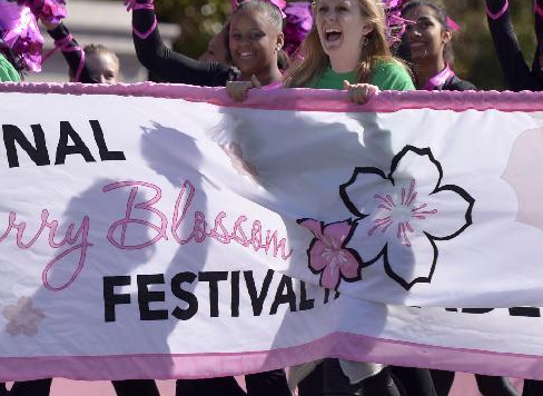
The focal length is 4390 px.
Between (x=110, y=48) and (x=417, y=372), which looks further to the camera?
(x=110, y=48)

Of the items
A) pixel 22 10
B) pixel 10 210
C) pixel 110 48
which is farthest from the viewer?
pixel 110 48

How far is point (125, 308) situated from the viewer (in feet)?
49.7

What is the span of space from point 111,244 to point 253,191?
0.54 meters

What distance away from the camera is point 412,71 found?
17.4 meters

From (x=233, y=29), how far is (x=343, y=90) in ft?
6.08

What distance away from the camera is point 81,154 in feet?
50.2

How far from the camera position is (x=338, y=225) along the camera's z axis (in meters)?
15.2

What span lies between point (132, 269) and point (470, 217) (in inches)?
47.2

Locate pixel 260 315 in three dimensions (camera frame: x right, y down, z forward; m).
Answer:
(-0.04, 0.41, 15.23)

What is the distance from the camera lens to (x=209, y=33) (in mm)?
44243

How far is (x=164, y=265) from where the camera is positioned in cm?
1522

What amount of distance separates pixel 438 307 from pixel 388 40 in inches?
49.8

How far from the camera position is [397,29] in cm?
1709

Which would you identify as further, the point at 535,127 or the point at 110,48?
the point at 110,48

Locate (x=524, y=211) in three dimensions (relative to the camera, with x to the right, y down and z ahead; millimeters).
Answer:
(888, 49, 15387)

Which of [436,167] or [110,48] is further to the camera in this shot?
[110,48]

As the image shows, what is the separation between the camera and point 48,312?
15.1 meters

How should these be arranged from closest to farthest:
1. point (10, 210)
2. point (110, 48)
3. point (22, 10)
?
1. point (10, 210)
2. point (22, 10)
3. point (110, 48)

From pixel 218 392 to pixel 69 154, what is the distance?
1686mm

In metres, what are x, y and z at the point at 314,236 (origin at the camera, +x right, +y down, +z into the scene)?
(0.15, 0.13, 15.28)

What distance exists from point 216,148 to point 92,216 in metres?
0.51

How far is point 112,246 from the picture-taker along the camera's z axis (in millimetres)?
15202
